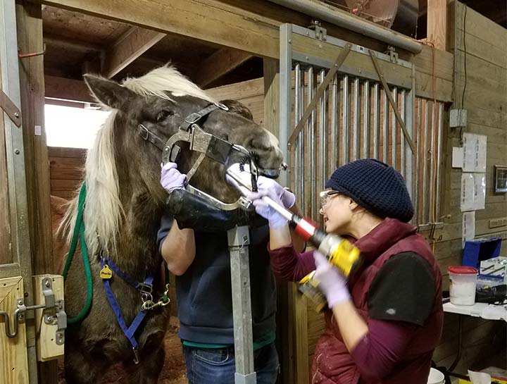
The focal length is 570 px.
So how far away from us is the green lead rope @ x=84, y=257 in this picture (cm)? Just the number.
233.8
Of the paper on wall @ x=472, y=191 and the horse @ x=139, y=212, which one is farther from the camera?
paper on wall
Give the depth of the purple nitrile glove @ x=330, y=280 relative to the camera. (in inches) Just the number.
70.9
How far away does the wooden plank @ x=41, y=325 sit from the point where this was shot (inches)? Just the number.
81.1
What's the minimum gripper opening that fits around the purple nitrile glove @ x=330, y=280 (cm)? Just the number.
8.3
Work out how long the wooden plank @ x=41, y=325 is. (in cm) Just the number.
31.3
